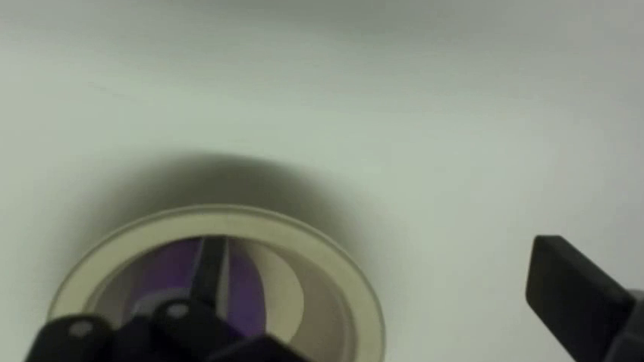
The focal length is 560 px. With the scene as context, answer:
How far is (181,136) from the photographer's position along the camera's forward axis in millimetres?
248

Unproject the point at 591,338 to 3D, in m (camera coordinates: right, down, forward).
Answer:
(0.062, 0.037, 0.136)

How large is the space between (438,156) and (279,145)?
0.08m

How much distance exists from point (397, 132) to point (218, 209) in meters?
0.09

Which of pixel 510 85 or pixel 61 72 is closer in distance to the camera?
pixel 61 72

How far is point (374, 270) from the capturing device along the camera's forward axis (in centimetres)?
29.3

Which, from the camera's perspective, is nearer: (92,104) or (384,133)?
(92,104)

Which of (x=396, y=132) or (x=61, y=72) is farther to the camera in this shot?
(x=396, y=132)

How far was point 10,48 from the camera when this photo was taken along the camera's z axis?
0.725ft

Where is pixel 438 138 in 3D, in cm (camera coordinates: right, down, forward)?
(5.4, -2.0, 26.6)

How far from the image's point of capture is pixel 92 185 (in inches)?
9.91

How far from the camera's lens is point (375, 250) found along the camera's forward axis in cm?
28.8

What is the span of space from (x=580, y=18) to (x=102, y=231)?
23.7cm

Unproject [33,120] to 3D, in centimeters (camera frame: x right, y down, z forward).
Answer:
(-12.7, -2.7, 23.5)

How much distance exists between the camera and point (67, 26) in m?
0.22

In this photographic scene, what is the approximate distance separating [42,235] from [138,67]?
98 millimetres

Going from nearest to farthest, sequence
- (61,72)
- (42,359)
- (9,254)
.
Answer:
1. (42,359)
2. (61,72)
3. (9,254)

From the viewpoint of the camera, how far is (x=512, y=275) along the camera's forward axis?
0.31 metres

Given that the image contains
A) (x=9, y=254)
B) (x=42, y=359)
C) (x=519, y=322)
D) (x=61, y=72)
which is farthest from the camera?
(x=519, y=322)

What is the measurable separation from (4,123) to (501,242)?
24.7 centimetres

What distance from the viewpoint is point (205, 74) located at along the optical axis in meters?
0.24

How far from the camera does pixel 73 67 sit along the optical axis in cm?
22.8

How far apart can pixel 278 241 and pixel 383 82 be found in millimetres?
85
